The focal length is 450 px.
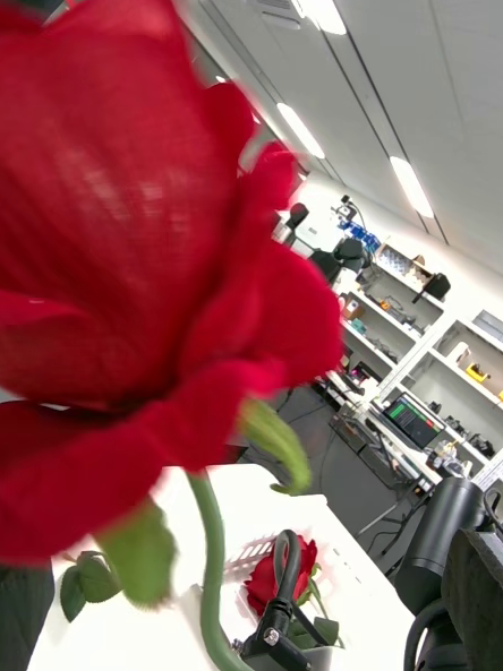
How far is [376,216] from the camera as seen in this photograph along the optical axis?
6.579 metres

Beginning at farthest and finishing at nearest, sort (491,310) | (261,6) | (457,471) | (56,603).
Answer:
(491,310) → (261,6) → (457,471) → (56,603)

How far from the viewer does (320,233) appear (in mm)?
2249

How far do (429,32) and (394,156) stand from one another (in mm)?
2104

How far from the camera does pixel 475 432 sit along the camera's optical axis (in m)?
5.298

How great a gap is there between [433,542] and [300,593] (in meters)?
0.417

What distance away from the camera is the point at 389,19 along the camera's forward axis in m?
3.169

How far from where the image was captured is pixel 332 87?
15.302 ft

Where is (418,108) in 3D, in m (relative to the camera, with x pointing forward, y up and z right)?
(3.887, 2.035, 1.489)

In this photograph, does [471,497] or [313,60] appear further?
[313,60]

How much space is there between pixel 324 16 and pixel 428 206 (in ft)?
9.048

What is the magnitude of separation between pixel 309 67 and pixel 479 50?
2.224 metres

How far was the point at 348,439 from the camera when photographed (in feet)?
16.684

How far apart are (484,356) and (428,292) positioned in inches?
42.02

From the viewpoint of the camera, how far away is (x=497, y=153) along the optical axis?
12.020 feet

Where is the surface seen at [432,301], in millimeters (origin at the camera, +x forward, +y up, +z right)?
(5793, 447, 2360)

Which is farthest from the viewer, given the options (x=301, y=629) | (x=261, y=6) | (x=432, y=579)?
(x=261, y=6)

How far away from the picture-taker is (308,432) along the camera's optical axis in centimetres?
426.3

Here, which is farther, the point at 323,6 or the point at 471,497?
the point at 323,6

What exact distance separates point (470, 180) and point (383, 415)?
2.743 metres

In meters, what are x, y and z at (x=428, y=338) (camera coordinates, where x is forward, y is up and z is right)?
(5.682, -0.041, 2.265)

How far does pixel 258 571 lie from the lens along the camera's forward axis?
1.946 ft
